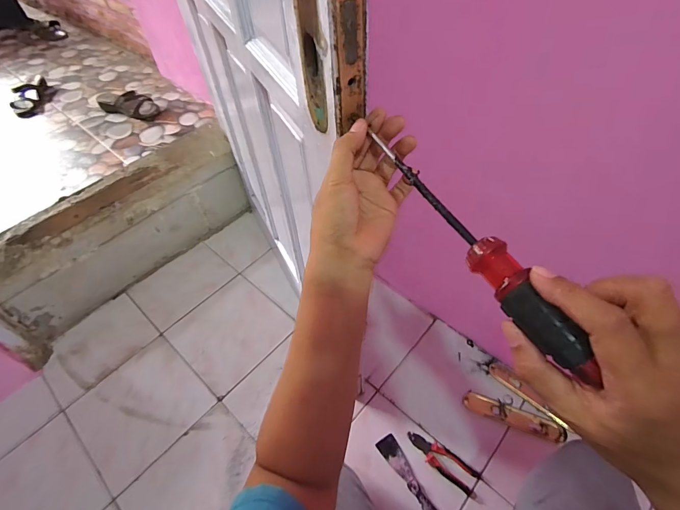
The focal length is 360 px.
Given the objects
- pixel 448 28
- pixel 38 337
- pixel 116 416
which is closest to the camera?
pixel 448 28

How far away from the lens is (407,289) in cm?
119.2

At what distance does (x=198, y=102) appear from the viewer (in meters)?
1.358

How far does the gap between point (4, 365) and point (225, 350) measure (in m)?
0.609

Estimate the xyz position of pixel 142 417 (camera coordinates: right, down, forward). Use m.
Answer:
(-0.523, 0.431, 0.968)

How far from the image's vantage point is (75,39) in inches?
75.53

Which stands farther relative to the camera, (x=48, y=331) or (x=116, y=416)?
(x=48, y=331)

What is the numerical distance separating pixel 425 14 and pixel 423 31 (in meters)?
0.023

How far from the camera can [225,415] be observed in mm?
964

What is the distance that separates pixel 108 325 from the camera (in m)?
1.155

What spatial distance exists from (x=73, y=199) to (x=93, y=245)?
14.4cm

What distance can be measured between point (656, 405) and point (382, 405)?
2.727ft

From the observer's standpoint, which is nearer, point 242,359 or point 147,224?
point 242,359

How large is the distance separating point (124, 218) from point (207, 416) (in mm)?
641

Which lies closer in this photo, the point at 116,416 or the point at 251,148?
the point at 251,148

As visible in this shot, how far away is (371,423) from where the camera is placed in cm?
93.3

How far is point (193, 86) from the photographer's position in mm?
1400

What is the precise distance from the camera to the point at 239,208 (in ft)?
4.591

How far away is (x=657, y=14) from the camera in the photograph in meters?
0.377

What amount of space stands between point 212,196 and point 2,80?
1.210m

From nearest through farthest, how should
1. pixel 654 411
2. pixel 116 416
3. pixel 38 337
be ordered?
1. pixel 654 411
2. pixel 116 416
3. pixel 38 337

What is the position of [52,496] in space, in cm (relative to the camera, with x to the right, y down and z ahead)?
(-69.1, 58.0, 87.5)

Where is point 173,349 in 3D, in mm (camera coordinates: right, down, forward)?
(-500, 282, 1094)
